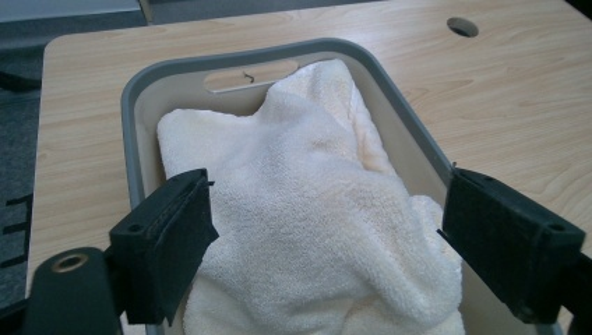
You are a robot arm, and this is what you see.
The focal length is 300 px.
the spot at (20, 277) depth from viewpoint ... 74.2 cm
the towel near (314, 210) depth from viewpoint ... 13.7 cm
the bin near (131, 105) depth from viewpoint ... 20.4 cm
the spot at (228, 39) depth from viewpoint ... 37.8 cm
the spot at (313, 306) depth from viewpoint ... 14.7 cm
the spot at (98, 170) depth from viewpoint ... 26.8 cm
